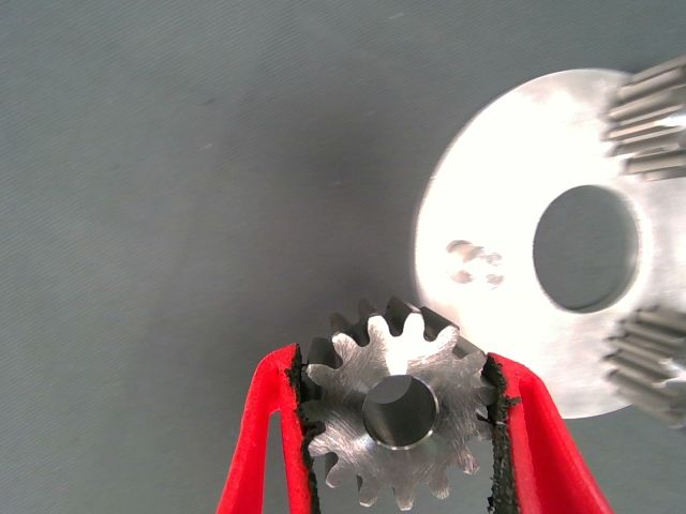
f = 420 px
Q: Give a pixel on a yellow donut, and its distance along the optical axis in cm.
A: I can't find the yellow donut in this picture.
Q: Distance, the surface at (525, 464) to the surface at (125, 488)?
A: about 14.1 centimeters
